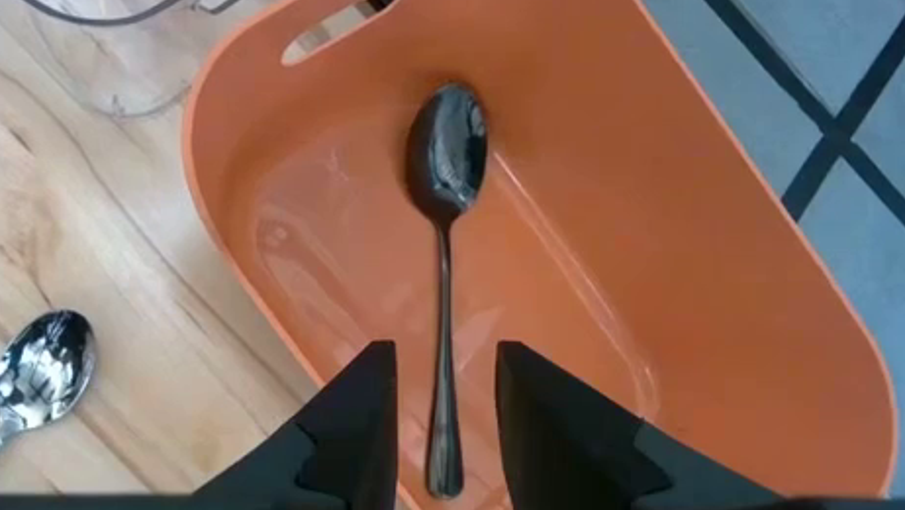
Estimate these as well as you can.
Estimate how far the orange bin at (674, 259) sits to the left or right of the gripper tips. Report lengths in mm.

125 millimeters right, more or less.

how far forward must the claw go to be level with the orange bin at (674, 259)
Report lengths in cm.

Approx. 18.7 centimeters.

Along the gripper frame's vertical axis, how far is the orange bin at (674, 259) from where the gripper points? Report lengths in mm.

Shift 49 millimeters down.

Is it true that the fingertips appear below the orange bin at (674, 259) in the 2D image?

Yes.

